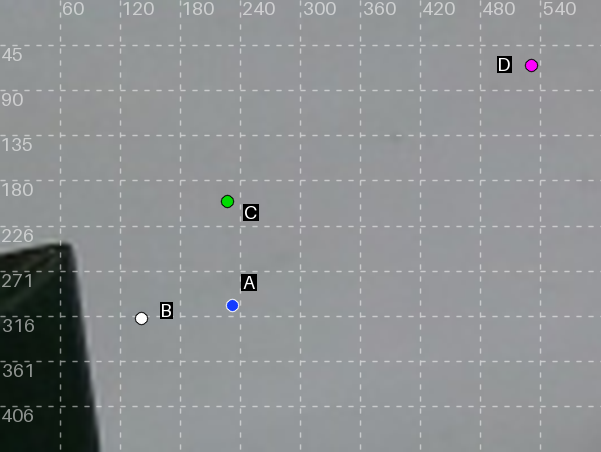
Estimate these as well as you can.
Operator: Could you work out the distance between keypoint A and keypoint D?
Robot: approximately 15.3 centimetres
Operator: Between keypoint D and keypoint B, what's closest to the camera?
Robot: keypoint B
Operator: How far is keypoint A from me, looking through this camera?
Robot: approximately 27.3 centimetres
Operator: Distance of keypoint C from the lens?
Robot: approximately 29.8 centimetres
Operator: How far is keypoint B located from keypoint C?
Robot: approximately 4.8 centimetres
